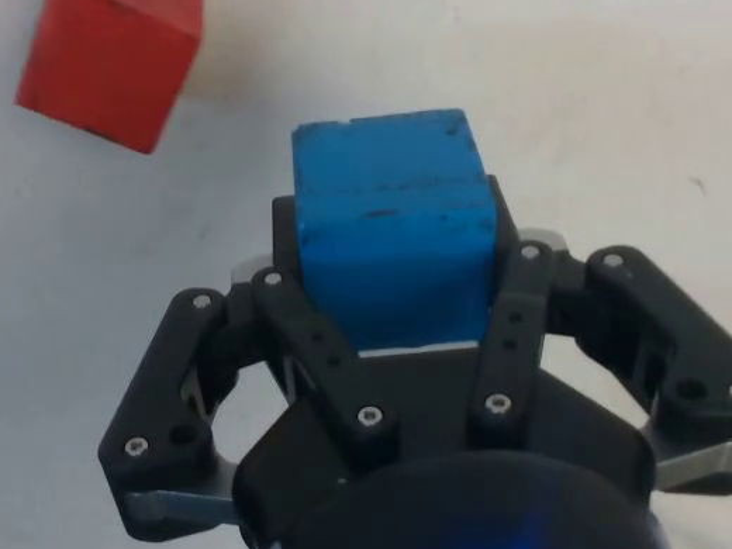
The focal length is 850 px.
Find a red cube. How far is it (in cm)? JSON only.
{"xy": [111, 62], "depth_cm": 28.2}
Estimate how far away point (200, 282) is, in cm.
41.7
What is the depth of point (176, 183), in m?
0.38
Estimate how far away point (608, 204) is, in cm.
40.1
